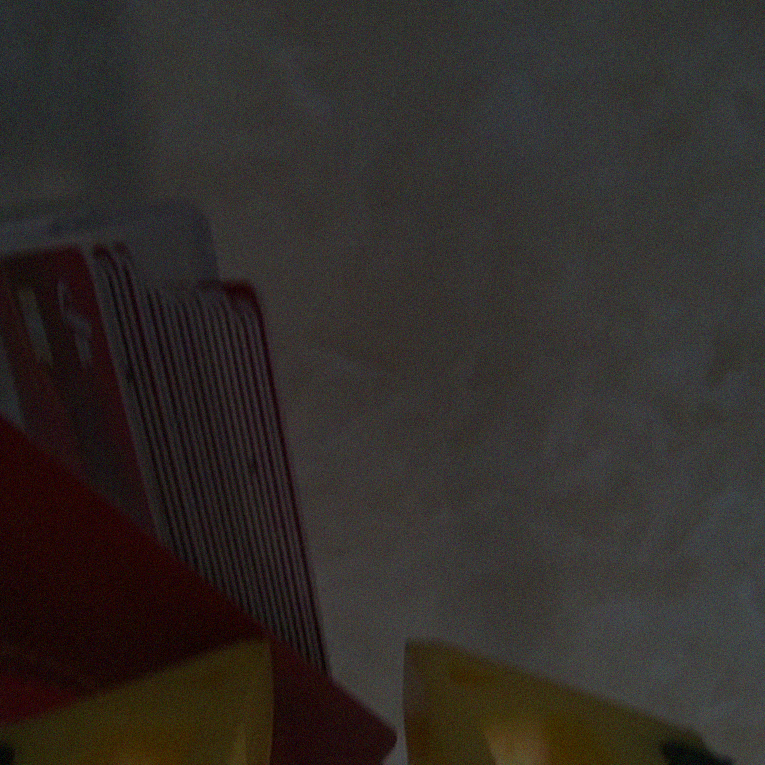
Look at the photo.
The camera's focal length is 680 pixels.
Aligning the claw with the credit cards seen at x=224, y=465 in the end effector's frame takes fourteen millimetres left and thirty millimetres up.
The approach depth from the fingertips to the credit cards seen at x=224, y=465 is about five millimetres.
